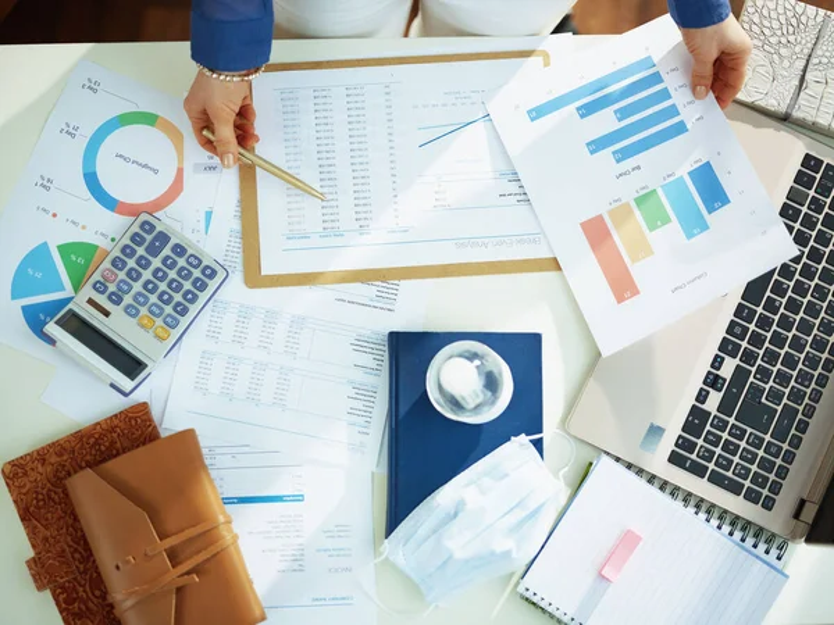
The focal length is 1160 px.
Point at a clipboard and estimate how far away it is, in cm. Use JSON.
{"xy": [373, 272], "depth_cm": 118.7}
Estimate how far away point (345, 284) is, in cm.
118.5
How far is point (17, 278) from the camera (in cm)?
116.2
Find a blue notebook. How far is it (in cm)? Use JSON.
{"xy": [439, 435], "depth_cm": 116.3}
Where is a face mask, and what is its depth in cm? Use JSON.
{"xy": [480, 522], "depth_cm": 114.0}
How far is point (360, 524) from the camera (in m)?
1.162
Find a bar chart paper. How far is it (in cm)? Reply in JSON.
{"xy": [637, 184], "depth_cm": 120.0}
